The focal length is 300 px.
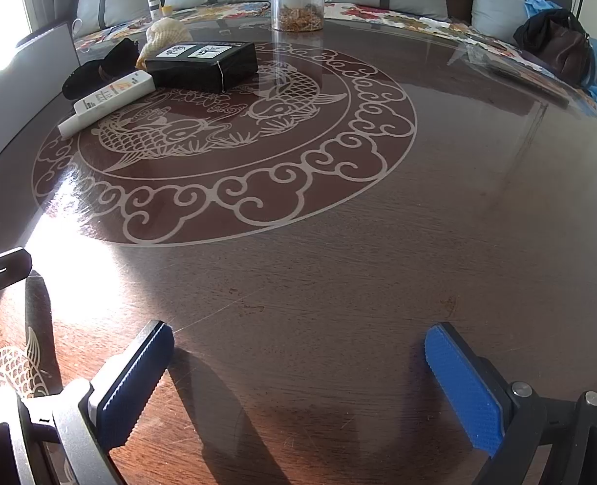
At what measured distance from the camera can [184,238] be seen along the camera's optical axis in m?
0.15

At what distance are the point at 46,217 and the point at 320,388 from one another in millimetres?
204

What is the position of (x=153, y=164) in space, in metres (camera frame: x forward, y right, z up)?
(0.182, -0.098, 0.052)

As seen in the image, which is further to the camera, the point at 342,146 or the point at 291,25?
the point at 291,25

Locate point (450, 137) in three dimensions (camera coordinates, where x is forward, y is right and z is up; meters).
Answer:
(0.203, 0.118, 0.081)

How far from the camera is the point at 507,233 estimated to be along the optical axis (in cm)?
14.8

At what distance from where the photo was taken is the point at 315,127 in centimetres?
20.2

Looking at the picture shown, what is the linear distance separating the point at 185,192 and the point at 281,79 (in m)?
0.16

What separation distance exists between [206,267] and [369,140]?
0.445ft

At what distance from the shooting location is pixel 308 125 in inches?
8.04

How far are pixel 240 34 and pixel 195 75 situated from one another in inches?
8.38

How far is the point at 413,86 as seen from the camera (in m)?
0.26

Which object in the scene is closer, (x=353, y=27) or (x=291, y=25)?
(x=291, y=25)

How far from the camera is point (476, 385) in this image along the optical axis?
69mm

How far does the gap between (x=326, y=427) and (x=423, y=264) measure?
0.282 feet

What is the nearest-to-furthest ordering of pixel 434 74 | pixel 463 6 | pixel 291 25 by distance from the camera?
pixel 434 74 < pixel 291 25 < pixel 463 6

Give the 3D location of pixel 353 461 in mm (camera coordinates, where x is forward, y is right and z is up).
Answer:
(87, 20, -80)

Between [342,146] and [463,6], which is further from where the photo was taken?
[463,6]

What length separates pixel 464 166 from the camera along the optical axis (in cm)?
18.1

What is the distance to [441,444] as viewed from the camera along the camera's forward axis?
8.8 centimetres

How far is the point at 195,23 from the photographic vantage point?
45.4 cm

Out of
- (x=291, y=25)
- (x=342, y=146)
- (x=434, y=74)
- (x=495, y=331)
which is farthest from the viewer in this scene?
(x=291, y=25)

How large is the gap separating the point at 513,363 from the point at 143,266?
0.18m
